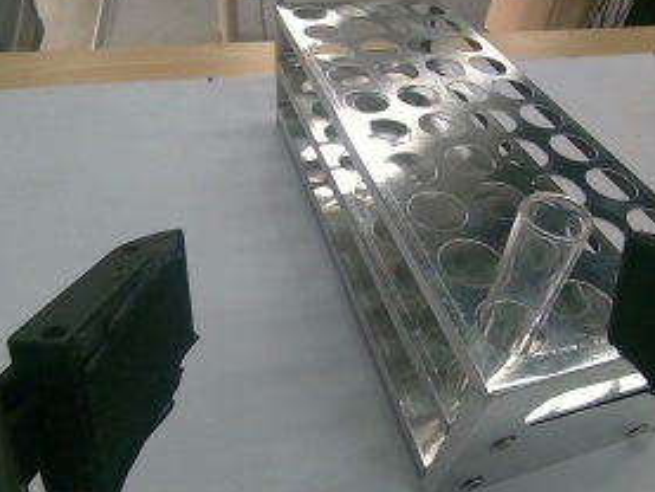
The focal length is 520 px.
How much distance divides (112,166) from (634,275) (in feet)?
0.89

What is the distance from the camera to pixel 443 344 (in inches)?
6.06

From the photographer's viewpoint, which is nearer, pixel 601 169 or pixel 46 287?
pixel 601 169

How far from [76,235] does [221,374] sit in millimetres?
108

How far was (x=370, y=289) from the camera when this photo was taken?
0.21 metres

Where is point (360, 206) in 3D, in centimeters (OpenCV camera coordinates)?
(1.3, -1.5, 20.4)

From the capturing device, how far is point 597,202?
173 millimetres

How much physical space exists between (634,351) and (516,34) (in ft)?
1.66

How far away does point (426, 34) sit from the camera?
10.45 inches

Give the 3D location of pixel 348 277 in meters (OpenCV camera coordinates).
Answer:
(0.010, 0.014, 0.223)

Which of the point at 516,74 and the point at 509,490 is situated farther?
the point at 516,74

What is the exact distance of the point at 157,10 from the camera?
85.23 inches

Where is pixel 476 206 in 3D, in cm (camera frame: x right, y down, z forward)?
(4.9, -1.3, 16.7)

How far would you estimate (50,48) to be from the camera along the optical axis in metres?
1.84

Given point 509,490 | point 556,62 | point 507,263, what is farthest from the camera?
point 556,62

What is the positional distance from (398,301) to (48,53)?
1.288ft

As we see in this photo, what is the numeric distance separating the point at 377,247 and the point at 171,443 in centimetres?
10.0

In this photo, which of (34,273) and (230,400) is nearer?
(230,400)

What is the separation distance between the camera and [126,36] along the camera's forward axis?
1.96 m

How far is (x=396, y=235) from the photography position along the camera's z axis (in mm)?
160

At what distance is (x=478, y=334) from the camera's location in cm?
13.2

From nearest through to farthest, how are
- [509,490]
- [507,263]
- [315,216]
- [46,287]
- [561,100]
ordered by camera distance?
[507,263]
[509,490]
[46,287]
[315,216]
[561,100]

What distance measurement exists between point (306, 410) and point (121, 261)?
0.13 metres
